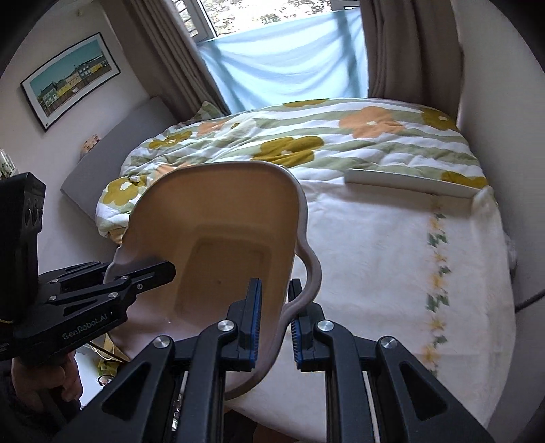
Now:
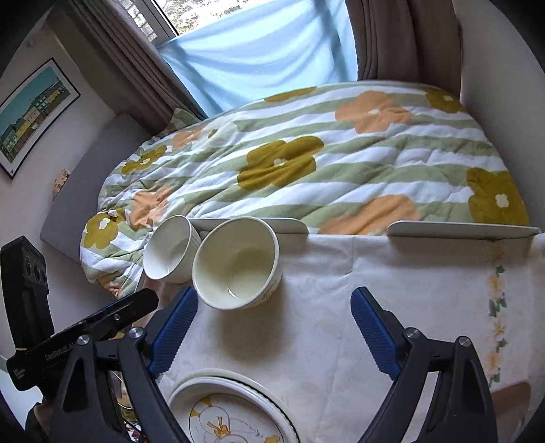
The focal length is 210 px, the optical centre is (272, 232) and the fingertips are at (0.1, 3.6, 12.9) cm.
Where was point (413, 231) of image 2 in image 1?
[367, 180]
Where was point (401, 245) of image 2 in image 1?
[355, 189]
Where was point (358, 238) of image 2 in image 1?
[324, 182]
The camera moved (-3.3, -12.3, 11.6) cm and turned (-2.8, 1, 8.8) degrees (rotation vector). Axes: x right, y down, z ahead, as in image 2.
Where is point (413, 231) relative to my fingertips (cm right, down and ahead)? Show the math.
Same point in image 1: (367, 180)
Lens distortion: too large to triangulate
Depth by eye ~ 19.6 cm
Right of the camera ~ 15.7 cm
Down from the camera ~ -0.2 cm
From the fingertips = (right, down, depth) - fingertips = (15.7, -0.2, 19.6) - (0.1, 3.6, 12.9) = (15.6, -3.8, 6.7) cm
Would closing now pinch that exact spot? no
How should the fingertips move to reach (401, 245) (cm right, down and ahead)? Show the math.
Same point in image 1: (355, 189)
Lens distortion: too large to triangulate
Depth by eye ~ 20.5 cm
Right of the camera ~ 14.5 cm
Down from the camera ~ 1.5 cm
From the fingertips = (right, down, depth) - fingertips = (14.5, 1.5, 20.5) - (0.1, 3.6, 12.9) = (14.4, -2.1, 7.6) cm
Would closing now pinch that exact spot? no
